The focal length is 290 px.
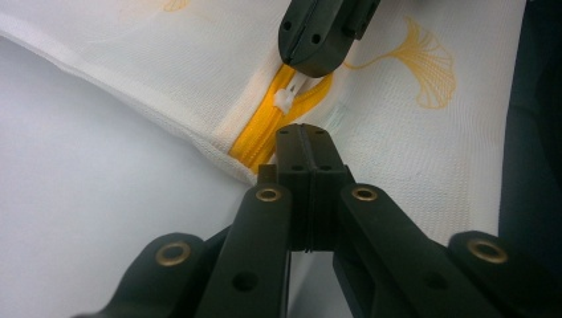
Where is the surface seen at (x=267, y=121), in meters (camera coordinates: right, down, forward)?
(-0.005, -0.014, 0.107)

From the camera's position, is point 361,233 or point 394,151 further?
point 394,151

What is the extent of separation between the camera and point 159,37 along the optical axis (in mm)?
137

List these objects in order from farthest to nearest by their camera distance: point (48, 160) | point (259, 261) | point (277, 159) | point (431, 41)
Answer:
point (431, 41) > point (48, 160) > point (277, 159) > point (259, 261)

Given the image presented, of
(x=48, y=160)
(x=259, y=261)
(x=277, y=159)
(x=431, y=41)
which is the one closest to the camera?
(x=259, y=261)

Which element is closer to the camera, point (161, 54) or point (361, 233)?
point (361, 233)

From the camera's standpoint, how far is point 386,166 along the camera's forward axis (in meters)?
0.11

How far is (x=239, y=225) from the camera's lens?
0.06m

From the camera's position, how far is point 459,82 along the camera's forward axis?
0.421 ft

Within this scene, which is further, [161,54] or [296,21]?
[161,54]

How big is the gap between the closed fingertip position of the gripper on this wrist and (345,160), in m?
0.01

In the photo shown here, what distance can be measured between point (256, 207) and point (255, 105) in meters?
0.06

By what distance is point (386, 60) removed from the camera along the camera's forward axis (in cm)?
13.2

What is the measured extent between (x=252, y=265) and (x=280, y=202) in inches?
0.77

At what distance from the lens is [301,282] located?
9.3 centimetres

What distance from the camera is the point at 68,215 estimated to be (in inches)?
4.03

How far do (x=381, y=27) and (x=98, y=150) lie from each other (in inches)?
5.43

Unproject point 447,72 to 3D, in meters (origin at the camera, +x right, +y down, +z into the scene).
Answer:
(0.075, -0.040, 0.130)

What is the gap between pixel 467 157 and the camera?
0.373ft

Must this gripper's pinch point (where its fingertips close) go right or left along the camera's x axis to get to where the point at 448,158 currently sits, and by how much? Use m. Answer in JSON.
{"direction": "right", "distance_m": 0.056}

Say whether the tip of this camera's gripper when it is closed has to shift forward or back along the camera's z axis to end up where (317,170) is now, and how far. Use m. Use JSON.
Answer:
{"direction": "back", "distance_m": 0.033}

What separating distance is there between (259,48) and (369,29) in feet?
0.18

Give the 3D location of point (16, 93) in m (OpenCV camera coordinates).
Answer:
(-0.118, -0.029, 0.128)

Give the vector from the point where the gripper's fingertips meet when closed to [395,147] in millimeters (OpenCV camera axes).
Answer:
(36, -7, 3)

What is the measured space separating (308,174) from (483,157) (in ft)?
0.27

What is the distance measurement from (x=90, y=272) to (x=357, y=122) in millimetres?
112

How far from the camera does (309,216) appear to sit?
0.08m
